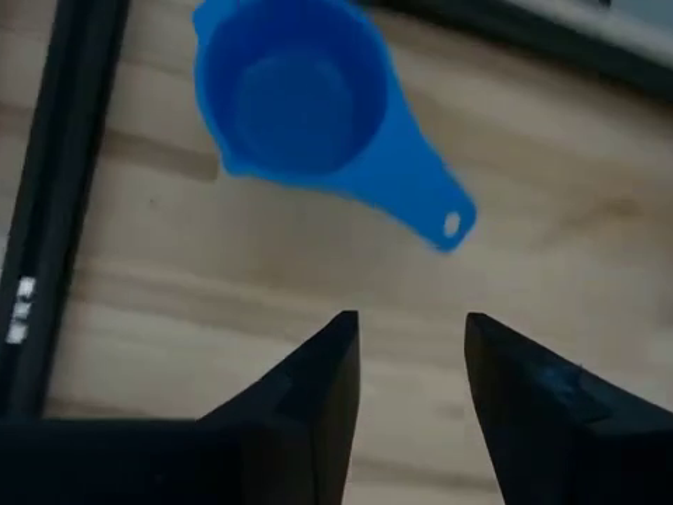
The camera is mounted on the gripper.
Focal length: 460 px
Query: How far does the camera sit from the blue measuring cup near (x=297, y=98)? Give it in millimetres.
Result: The camera is 227 millimetres from the blue measuring cup near (x=297, y=98).
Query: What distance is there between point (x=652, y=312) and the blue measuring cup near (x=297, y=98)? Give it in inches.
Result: That's roughly 9.6 inches.
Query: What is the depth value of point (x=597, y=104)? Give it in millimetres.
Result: Approximately 248 millimetres.
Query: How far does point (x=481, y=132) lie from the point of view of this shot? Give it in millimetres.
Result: Its depth is about 242 millimetres.
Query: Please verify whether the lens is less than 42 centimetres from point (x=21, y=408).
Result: yes
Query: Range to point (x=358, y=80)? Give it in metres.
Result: About 0.217 metres from the camera.
